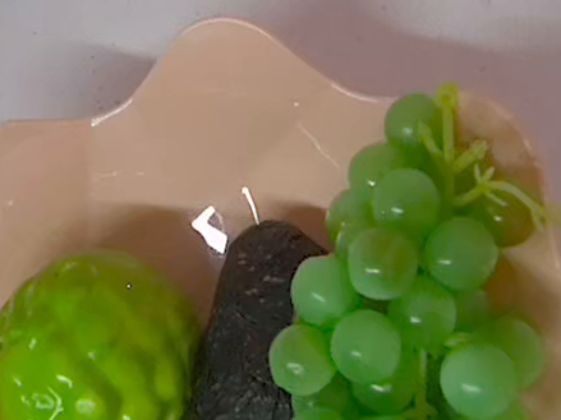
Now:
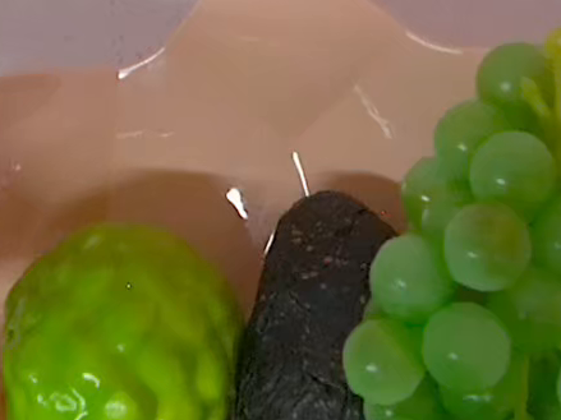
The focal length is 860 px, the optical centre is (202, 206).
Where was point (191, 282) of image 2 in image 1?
[152, 299]
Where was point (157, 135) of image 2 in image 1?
[128, 174]
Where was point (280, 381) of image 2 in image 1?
[226, 381]
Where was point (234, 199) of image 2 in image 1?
[199, 225]
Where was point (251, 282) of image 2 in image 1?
[206, 299]
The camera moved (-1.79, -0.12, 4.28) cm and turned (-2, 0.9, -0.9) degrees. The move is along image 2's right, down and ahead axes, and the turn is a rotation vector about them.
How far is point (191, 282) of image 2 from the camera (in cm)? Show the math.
In image 1: (152, 299)
Lens distortion: small, but non-square pixels can throw off triangulation
Depth by eye ≈ 23.3 cm
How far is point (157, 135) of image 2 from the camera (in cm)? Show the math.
In image 1: (128, 174)
Lens distortion: small
Without the rotation = (128, 174) rotated by (2, -0.9, 0.9) degrees = (115, 143)
Parallax in x = 115 - 157 = -42 px
Pixels from centre = 115 - 202 = -87 px
Depth = (focal length * move right - pixels from centre * move ahead) / parallax = (860 * (-1.79) - (-87) * 4.28) / (-42) = (-1539.4 - (-372.36)) / (-42) = -1167.04 / (-42) = 27.8 cm
